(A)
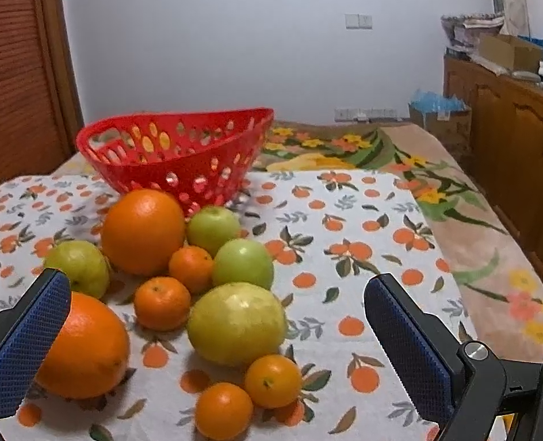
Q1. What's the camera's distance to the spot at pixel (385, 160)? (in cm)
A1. 118.6 cm.

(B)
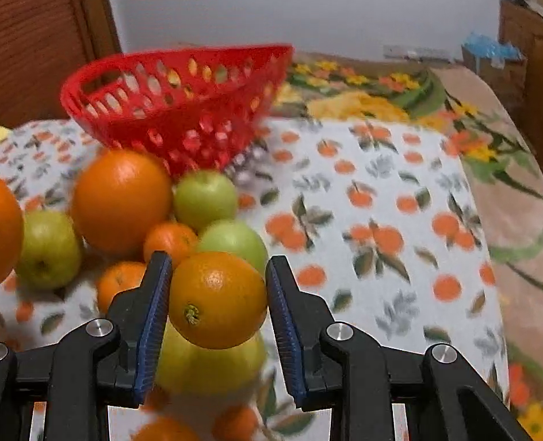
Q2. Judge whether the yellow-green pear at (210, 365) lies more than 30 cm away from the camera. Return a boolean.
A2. False

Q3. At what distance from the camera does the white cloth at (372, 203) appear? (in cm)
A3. 30.0 cm.

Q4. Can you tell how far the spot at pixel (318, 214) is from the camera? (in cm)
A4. 29.6 cm.

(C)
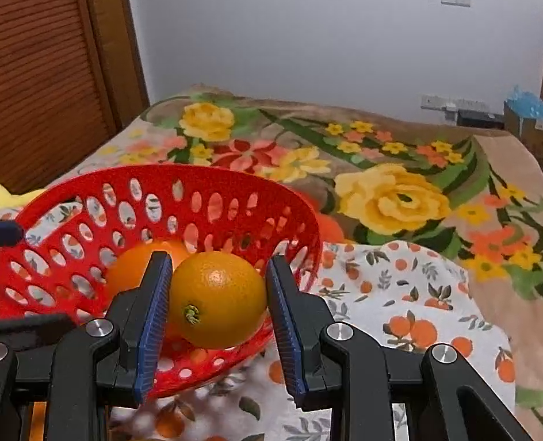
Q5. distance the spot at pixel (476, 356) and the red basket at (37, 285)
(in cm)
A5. 35.5 cm.

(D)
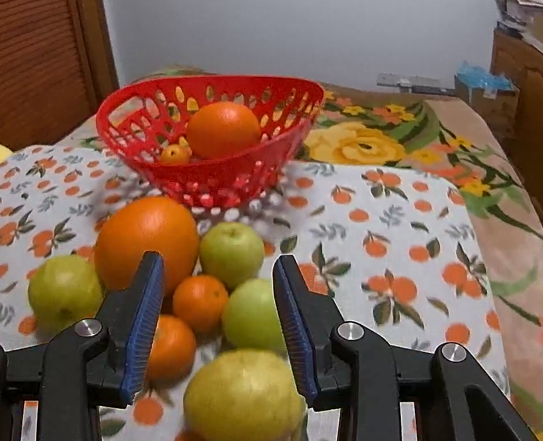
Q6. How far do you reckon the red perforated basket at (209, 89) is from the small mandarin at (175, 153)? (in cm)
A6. 12.4 cm.

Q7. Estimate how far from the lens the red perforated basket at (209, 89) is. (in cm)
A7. 46.0 cm.

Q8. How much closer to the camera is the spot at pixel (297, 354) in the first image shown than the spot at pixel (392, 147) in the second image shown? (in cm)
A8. 11.4 cm.

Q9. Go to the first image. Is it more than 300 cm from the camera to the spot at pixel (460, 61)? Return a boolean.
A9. False

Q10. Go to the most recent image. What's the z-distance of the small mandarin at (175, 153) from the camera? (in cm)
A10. 39.7 cm.

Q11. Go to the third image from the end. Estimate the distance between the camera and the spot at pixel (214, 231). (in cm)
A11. 22.0 cm.

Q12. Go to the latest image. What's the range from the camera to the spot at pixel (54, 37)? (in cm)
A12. 98.9 cm.

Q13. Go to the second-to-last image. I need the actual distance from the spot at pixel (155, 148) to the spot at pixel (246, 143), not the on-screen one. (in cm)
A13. 30.2 cm.

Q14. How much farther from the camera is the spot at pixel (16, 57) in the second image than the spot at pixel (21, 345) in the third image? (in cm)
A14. 73.3 cm.

